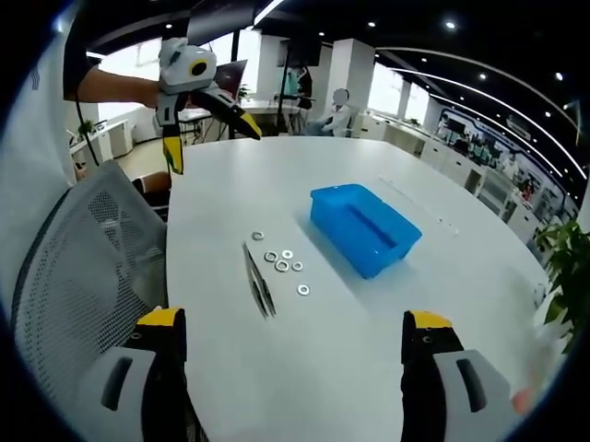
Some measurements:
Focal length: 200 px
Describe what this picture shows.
A wide-angle view from a gripper shows a white table holding small metal rings, tweezers and a blue bin, with another gripper at the upper left and an office with people in the background.
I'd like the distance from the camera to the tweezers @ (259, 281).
The tweezers @ (259, 281) sit about 0.236 m away.
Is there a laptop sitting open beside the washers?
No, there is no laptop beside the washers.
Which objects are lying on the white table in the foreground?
A blue plastic bin, a pair of tweezers and several metal washers are on the table.
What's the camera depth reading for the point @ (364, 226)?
Depth: 0.347 m.
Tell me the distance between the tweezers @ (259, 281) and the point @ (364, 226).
Somewhere around 0.217 m.
